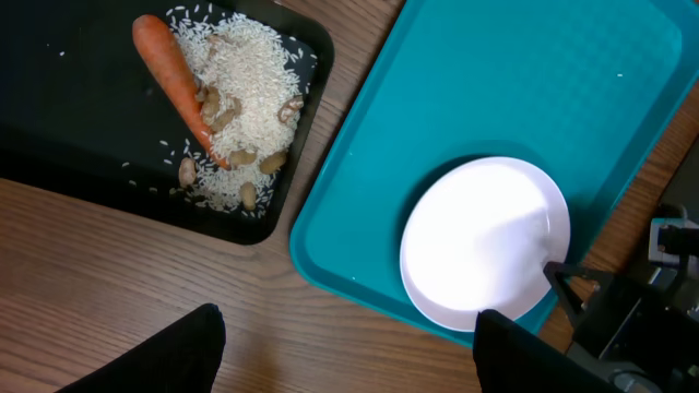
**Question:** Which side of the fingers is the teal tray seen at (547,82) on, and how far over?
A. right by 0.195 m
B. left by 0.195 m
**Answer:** A.

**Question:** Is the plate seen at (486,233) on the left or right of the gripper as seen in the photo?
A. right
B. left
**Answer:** A.

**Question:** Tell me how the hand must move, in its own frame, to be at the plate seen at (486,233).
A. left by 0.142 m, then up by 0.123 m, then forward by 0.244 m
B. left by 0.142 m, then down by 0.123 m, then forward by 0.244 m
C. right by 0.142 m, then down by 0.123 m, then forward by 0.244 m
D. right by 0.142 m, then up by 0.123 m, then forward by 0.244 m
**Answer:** C.

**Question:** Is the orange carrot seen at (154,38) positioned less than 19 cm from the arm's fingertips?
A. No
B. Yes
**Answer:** A.

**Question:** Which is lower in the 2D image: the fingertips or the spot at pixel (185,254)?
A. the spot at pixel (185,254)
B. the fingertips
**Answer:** B.

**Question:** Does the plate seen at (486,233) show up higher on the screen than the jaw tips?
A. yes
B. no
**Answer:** A.

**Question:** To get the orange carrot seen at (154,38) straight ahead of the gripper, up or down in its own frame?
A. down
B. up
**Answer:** B.

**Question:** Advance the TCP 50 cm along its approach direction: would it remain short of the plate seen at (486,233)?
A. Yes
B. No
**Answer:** B.

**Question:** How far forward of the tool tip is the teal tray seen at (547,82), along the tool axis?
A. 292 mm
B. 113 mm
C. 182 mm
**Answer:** A.

